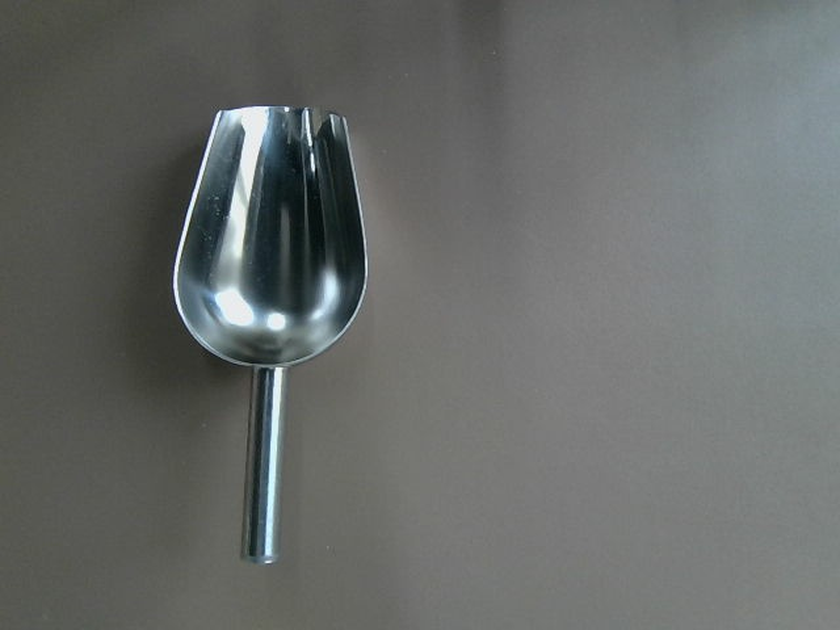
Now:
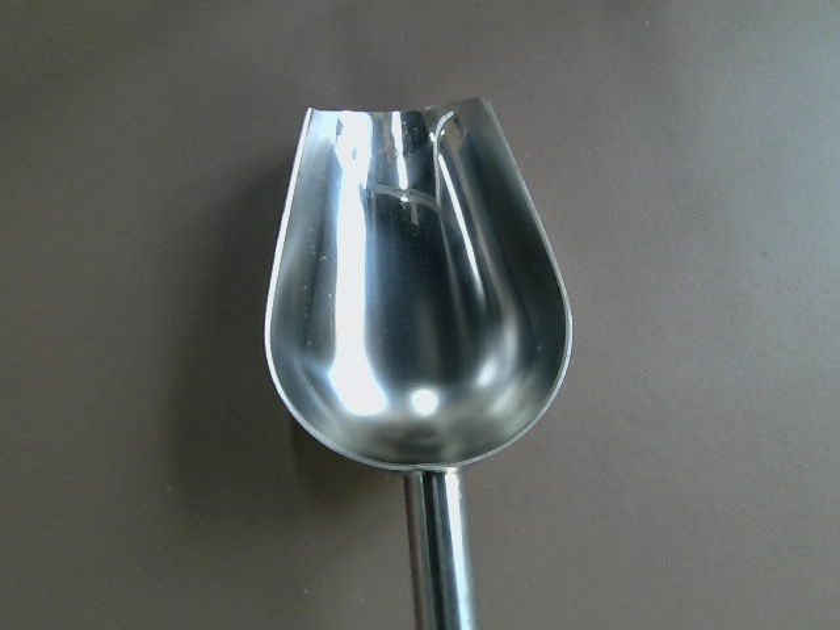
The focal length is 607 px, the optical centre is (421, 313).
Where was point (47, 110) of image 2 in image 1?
[46, 81]
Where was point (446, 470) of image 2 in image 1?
[275, 368]
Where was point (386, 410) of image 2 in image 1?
[252, 324]
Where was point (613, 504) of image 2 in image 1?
[403, 397]
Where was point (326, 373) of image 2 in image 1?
[215, 296]
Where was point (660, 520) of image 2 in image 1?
[431, 410]
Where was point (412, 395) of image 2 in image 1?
[270, 316]
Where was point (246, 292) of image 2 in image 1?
[178, 230]
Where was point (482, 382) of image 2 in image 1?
[313, 311]
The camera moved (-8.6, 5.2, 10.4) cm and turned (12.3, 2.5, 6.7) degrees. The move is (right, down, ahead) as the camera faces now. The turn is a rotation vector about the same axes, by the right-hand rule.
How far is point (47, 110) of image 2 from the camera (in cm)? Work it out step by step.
In image 1: (46, 81)
Lens distortion: small
Without the rotation = (46, 81) rotated by (-12.3, -2.5, -6.7) degrees = (11, 261)
Disparity in y = 261 − 110 = 151 px
Pixels from centre = 261 − 313 = -52 px
Depth = (focal length × move down − pixels from centre × move ahead) ÷ disparity = (607 × 5.2 − (-52) × 10.4) ÷ 151 = (3156.4 − (-540.8)) ÷ 151 = 3697.2 ÷ 151 = 24.5 cm
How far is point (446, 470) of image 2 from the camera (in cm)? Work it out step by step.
In image 1: (275, 368)
Lens distortion: small
Without the rotation = (275, 368) rotated by (-12.3, -2.5, -6.7) degrees = (255, 525)
Disparity in x = 255 − 446 = -191 px
Pixels from centre = 255 − 421 = -166 px
Depth = (focal length × move right − pixels from centre × move ahead) ÷ disparity = (607 × (-8.6) − (-166) × 10.4) ÷ (-191) = (-5220.2 − (-1726.4)) ÷ (-191) = -3493.8 ÷ (-191) = 18.3 cm
